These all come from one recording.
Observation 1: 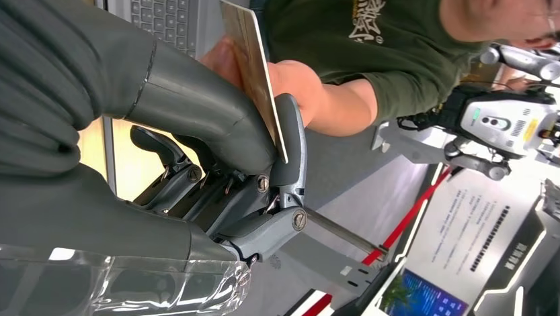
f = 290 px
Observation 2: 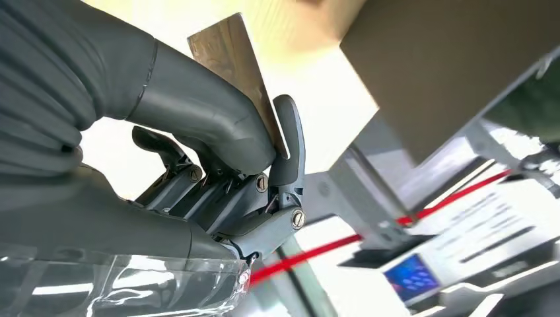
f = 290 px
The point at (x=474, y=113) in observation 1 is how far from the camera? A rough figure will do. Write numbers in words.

one hundred eighty-three centimetres

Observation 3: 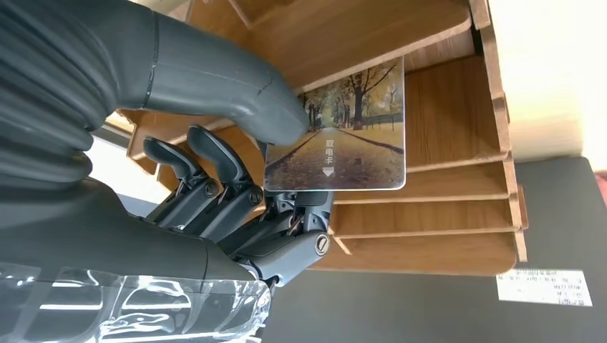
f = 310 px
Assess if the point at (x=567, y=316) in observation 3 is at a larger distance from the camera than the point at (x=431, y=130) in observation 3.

yes

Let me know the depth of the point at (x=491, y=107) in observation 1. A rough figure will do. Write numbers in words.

one hundred seventy-nine centimetres

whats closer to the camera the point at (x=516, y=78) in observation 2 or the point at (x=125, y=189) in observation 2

the point at (x=516, y=78) in observation 2

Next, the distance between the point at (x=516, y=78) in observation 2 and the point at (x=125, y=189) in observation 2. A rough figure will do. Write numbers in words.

fifty-two centimetres

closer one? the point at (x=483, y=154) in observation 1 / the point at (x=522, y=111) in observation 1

the point at (x=522, y=111) in observation 1

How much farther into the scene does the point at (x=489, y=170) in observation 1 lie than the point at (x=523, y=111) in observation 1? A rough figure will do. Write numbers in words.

twenty-nine centimetres

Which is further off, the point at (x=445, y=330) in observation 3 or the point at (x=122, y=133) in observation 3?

the point at (x=122, y=133) in observation 3

